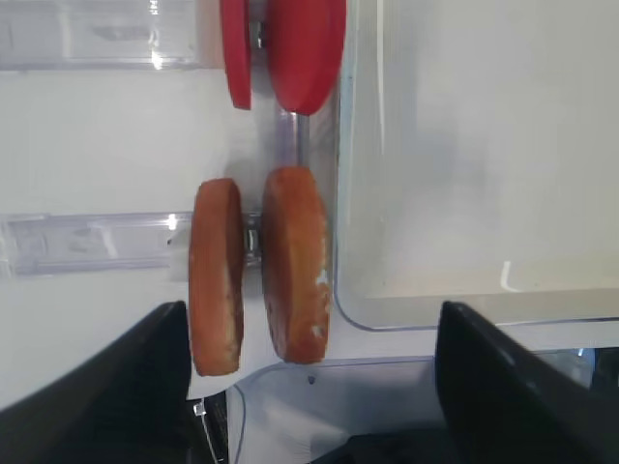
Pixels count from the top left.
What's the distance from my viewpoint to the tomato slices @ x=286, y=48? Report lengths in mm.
210 mm
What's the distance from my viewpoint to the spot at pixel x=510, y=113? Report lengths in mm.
279 mm
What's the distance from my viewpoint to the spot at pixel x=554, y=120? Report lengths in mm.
282 mm
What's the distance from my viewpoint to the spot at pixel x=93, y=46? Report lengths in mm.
251 mm
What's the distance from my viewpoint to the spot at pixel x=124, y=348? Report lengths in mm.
91 mm
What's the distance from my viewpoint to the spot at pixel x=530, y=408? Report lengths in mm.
74 mm
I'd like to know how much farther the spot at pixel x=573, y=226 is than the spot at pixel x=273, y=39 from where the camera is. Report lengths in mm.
71 mm
